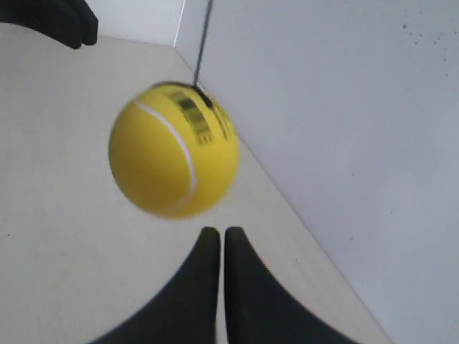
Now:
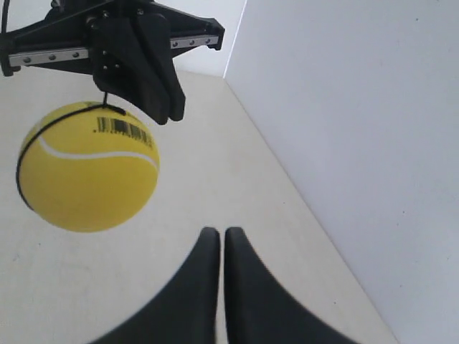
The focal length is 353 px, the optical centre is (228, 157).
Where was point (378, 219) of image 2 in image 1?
[330, 182]
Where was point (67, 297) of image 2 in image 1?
[46, 284]
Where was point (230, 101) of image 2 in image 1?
[183, 72]
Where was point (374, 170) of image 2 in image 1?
[326, 138]
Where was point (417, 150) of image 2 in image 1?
[364, 119]
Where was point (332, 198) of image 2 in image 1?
[289, 165]
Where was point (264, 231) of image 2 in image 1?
[229, 201]
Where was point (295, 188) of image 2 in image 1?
[253, 157]
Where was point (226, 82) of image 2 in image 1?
[177, 50]
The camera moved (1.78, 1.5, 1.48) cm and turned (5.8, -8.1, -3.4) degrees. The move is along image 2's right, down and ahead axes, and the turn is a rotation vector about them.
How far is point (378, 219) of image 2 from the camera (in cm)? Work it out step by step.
In image 1: (330, 182)
Lens distortion: small
Without the rotation = (330, 182) rotated by (-5.8, 8.1, 3.4) degrees = (386, 229)
Shift in y = 229 - 219 = 10 px
Pixels from centre = 229 - 157 = 72 px
Depth = (focal length * move down - pixels from centre * move ahead) / shift = (353 * 1.5 - 72 * 1.48) / 10 = (529.5 - 106.56) / 10 = 422.94 / 10 = 42.3 cm
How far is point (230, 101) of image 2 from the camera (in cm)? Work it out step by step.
In image 1: (183, 72)
Lens distortion: small
Without the rotation = (183, 72) rotated by (-5.8, 8.1, 3.4) degrees = (237, 109)
Shift in y = 109 - 101 = 8 px, too small to triangulate
Depth by eye ≈ 82.6 cm
